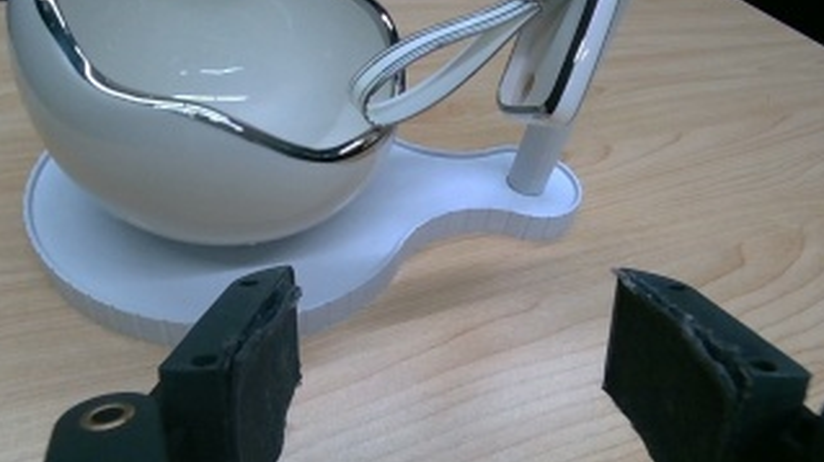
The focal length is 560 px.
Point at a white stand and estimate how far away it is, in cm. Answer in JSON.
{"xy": [143, 282], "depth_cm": 21.2}
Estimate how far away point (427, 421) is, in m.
0.21
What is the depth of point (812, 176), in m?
0.36
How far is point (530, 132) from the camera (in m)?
0.27
